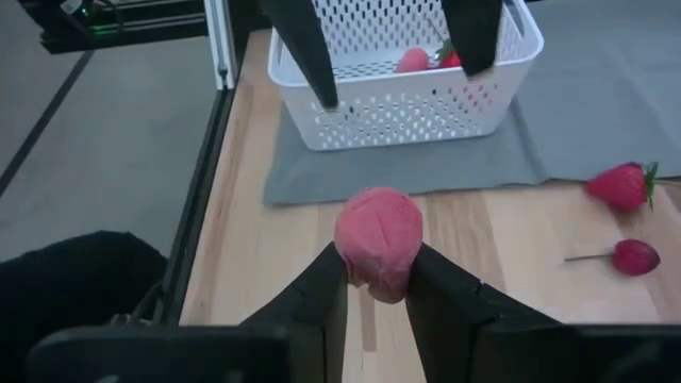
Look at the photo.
(1) Measure the width of the pink ball at pixel column 379, row 222 from the image. Measure in inches. No need to be exact.
Solution: Probably around 1 in.
(2) How far from the pink ball at pixel column 379, row 222 is the strawberry at pixel column 634, row 256 in inches? No need to be exact.
Solution: That's roughly 9 in.
(3) How do the strawberry at pixel column 634, row 256 and the pink ball at pixel column 379, row 222 compare, which is closer to the camera?
Solution: It's the pink ball.
